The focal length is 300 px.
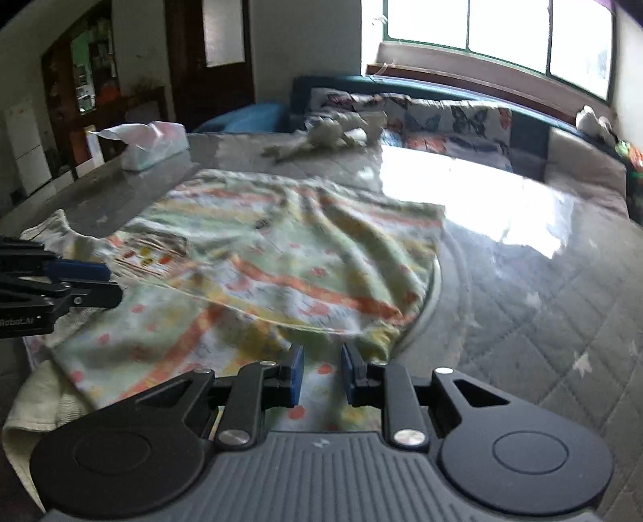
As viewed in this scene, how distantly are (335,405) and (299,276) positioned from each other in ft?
0.353

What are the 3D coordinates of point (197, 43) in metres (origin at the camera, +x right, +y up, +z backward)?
(-1.005, 1.928, -1.634)

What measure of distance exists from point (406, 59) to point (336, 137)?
192.6cm

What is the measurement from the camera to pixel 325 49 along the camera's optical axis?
54.41 inches

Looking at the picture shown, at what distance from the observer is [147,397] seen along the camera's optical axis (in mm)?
68

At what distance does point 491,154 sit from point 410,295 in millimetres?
1491

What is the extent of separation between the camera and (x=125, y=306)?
0.172 metres

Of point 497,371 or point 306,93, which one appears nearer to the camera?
point 497,371

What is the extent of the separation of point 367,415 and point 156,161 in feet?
1.730

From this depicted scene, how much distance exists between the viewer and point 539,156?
1263mm

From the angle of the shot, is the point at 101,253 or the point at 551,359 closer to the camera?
the point at 551,359

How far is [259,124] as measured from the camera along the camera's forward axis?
52.87 inches

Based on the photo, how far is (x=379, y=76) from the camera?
1.538 meters

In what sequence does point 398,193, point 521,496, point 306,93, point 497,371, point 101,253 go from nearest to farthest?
point 521,496 → point 497,371 → point 101,253 → point 398,193 → point 306,93

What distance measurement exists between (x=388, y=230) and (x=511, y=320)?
0.136 metres

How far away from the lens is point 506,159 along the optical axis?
1.250 metres

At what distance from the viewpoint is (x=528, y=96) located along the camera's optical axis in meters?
1.418

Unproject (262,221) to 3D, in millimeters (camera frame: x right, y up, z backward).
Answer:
(-59, 61, -280)

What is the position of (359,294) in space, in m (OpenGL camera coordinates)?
(0.025, -0.006, -0.208)

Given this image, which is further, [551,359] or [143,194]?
[143,194]

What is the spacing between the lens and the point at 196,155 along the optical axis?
45.8 centimetres

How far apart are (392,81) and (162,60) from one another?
182.6 centimetres

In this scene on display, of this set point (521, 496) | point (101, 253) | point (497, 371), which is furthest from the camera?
point (101, 253)
